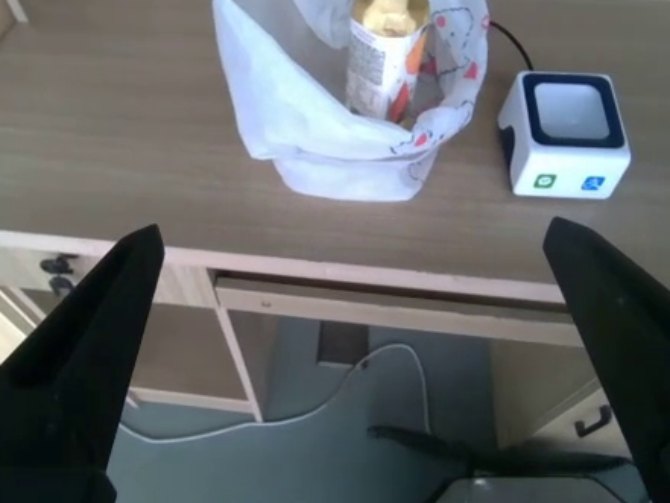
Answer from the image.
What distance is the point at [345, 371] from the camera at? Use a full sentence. Looking through the camera, the point at [345, 371] is about 113.0 cm away.
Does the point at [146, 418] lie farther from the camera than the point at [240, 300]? Yes.
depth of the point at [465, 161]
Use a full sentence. The camera's distance to the point at [465, 161] comes out to 53.2 cm.
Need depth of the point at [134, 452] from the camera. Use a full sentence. Along the camera's viewing axis, the point at [134, 452] is 101.5 cm out.
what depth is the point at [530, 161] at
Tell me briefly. The point at [530, 161] sits 47.3 cm from the camera.
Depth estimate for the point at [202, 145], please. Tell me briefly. The depth of the point at [202, 145] is 52.8 cm.
